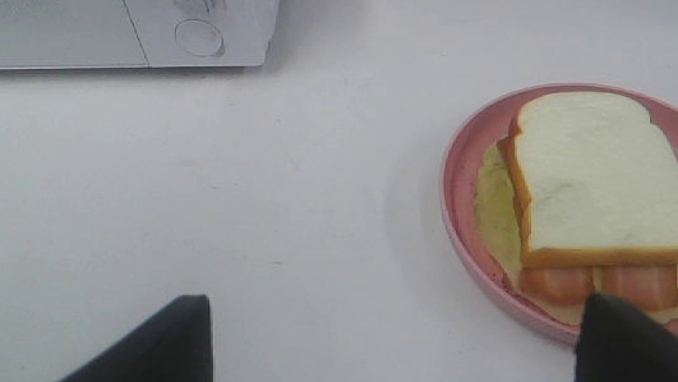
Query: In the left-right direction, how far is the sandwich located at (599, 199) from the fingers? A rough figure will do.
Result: right: 127 millimeters
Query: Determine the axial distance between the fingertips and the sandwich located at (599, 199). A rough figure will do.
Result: 251 millimeters
